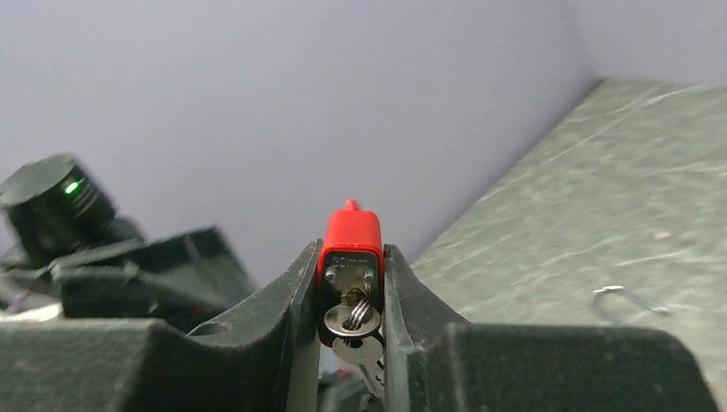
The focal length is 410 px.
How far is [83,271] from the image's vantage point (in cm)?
24.5

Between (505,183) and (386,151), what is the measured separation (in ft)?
0.816

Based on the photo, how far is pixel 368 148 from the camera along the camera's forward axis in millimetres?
757

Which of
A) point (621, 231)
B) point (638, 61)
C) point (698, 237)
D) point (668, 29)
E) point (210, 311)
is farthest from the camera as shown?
point (638, 61)

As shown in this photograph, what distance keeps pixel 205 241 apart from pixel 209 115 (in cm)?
42.3

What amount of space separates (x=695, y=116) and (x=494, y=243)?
1.201ft

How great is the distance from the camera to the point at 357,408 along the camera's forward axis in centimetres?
52.8

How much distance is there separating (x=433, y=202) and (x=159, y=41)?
553 millimetres

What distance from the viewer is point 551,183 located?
728mm

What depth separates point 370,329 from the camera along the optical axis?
0.361ft

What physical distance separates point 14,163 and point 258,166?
13.65 inches

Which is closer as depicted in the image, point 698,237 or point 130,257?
point 130,257

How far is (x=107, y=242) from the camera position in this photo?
332mm

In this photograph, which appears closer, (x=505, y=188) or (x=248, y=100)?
(x=248, y=100)

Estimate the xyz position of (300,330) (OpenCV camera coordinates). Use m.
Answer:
(-0.014, 0.028, 0.093)

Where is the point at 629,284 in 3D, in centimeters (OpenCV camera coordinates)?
(34.4, 10.1, 52.1)

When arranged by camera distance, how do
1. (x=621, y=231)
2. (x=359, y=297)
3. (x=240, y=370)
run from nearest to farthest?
(x=240, y=370) < (x=359, y=297) < (x=621, y=231)

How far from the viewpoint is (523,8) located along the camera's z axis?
74.9 centimetres

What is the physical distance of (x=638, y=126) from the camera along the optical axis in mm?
680

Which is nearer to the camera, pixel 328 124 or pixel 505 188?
pixel 328 124

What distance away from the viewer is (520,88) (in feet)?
2.648

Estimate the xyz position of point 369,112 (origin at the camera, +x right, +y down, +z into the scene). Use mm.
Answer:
(11, -168, 733)

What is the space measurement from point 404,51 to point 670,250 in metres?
0.499
